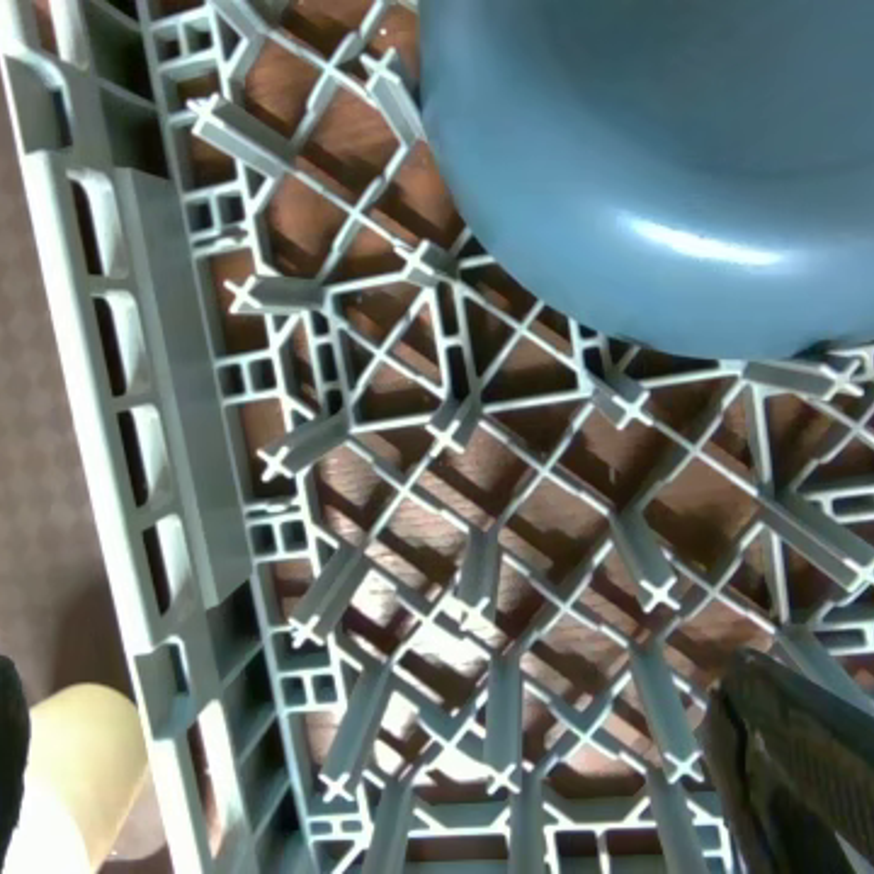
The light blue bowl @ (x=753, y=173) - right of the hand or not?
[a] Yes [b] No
a

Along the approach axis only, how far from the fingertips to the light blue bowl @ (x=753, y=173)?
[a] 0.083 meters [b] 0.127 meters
b

